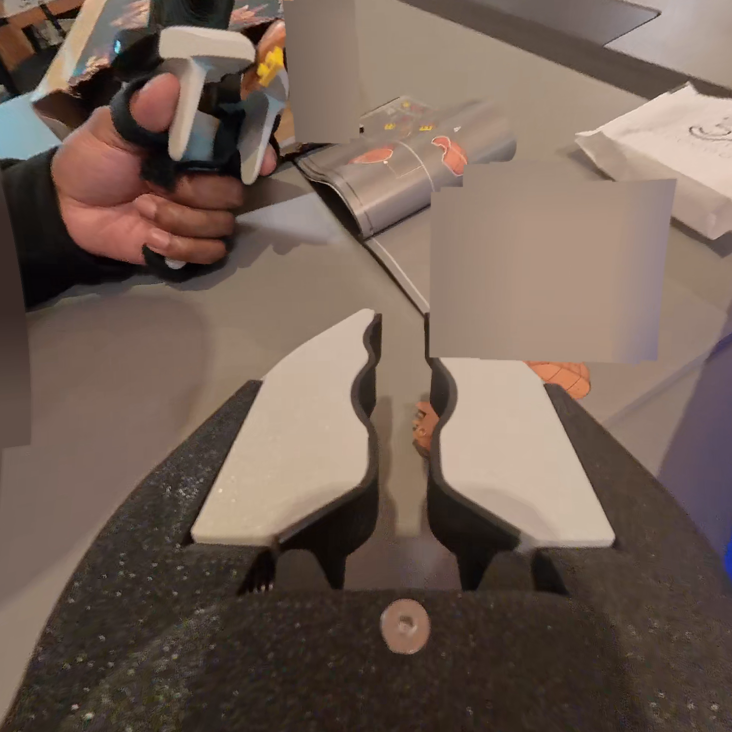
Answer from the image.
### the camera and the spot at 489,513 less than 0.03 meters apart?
no

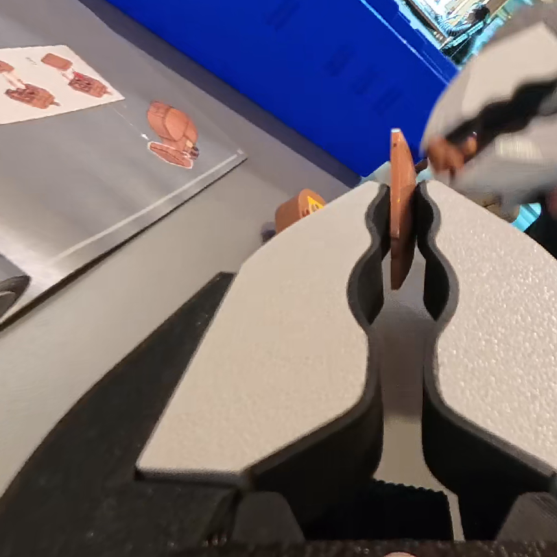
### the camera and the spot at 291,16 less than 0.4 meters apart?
yes

